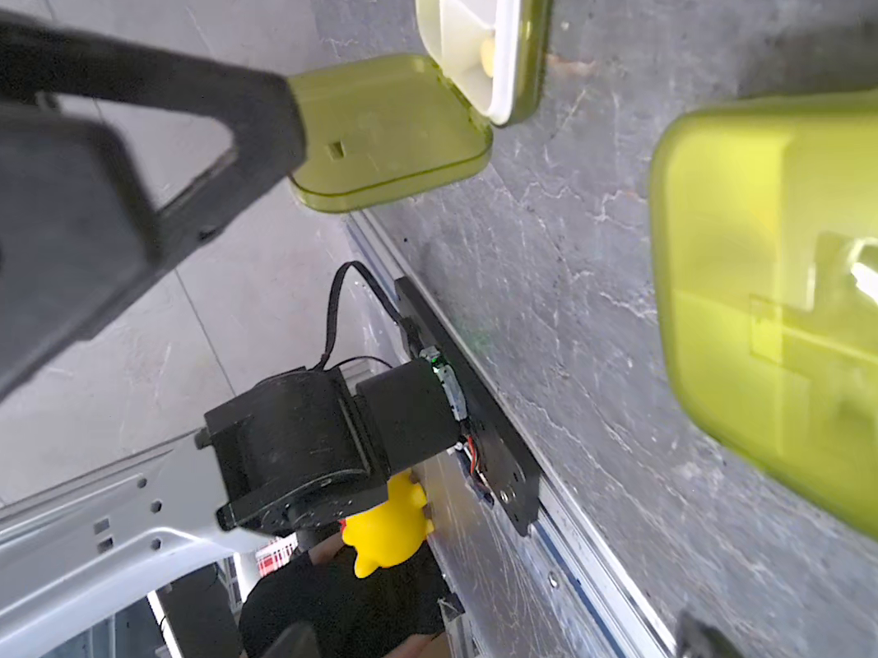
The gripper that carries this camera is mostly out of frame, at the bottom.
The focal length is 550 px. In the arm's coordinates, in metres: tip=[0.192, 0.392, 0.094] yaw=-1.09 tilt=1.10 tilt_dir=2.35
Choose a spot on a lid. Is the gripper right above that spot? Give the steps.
Lid: at (864, 284)
Where the gripper would land: (842, 456)
Error right in the image ~ -0.001 m
Error up in the image ~ 0.052 m
Image right, in the arm's axes = (cos(yaw), sin(yaw)) = (cos(-1.09), sin(-1.09)) = (0.462, -0.887)
Image up, in the arm's axes = (-sin(yaw), cos(yaw)) = (0.887, 0.462)
Move = error right * image right + error up * image up = -0.001 * (0.462, -0.887) + 0.052 * (0.887, 0.462) = (0.046, 0.025) m
Goal = tip + move = (0.192, 0.392) + (0.046, 0.025) = (0.238, 0.417) m
Length of the move = sqrt(0.046**2 + 0.025**2) = 0.052 m
Lined up (within 0.02 m)? 0.052 >= 0.02, so no
